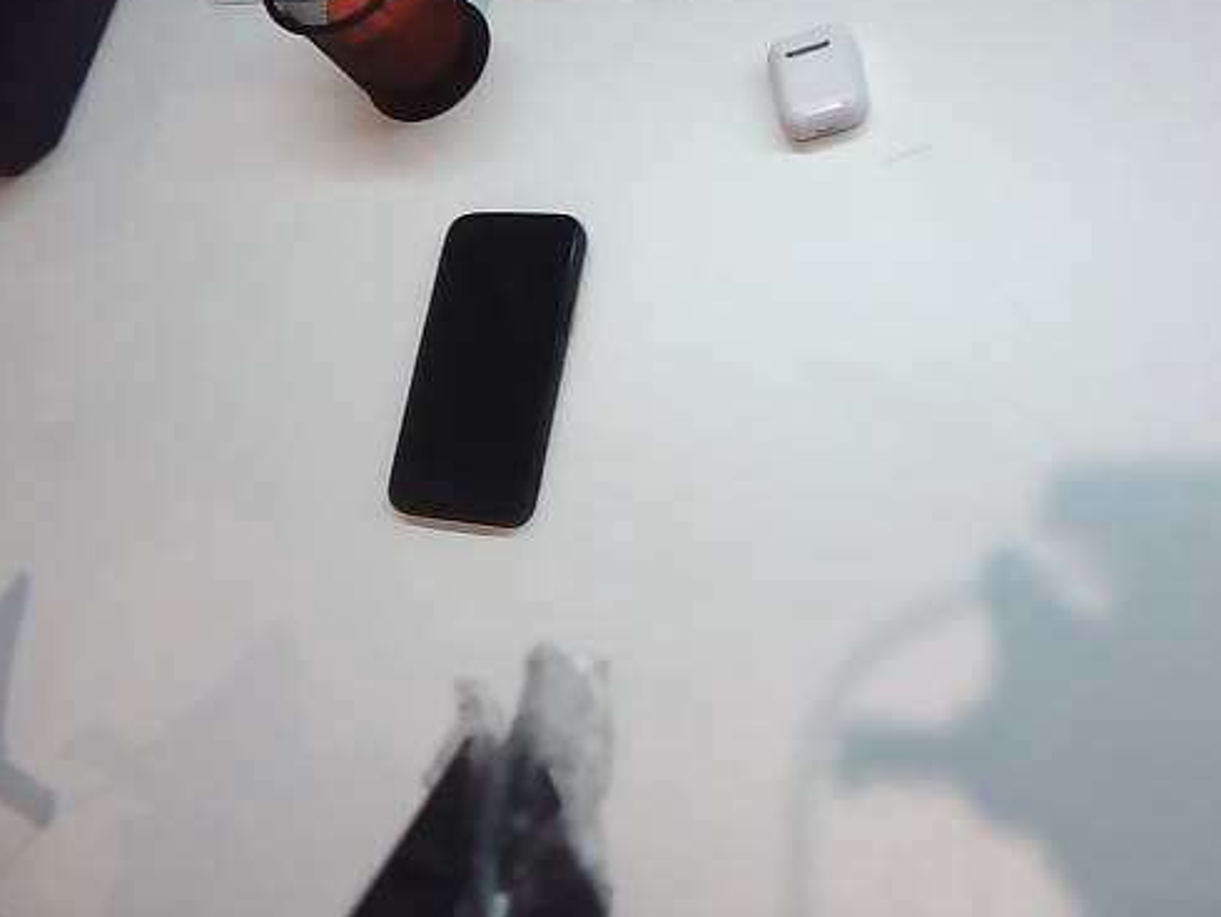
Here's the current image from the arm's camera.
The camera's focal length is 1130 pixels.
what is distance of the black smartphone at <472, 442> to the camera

around 563 mm

